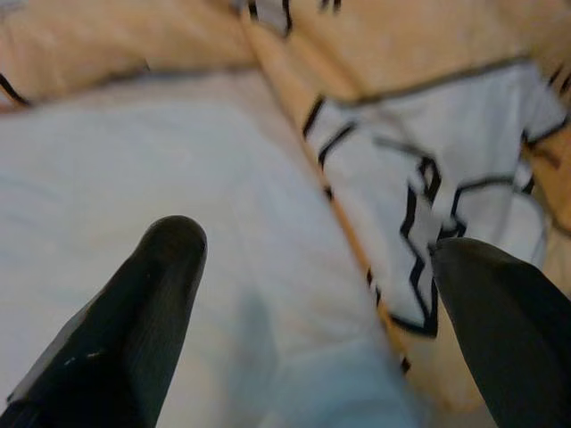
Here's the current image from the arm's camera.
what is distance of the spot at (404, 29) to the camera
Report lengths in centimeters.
23.7 cm
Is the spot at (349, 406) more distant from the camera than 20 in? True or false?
false
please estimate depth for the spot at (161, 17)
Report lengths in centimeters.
26.7 cm
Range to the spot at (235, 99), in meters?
0.276 m
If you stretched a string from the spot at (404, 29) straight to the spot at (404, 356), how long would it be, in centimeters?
20.2 cm
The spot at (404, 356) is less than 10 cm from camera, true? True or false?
false
